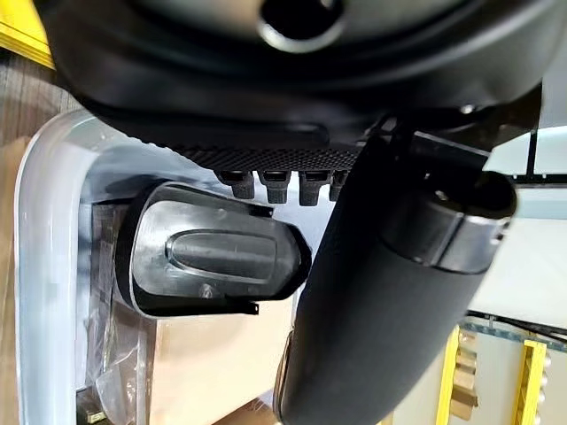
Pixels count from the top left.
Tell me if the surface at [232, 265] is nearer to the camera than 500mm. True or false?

True.

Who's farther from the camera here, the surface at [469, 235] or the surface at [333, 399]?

The surface at [333, 399].

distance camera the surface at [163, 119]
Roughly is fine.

~61mm.

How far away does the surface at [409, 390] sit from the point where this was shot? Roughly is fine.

~93mm.

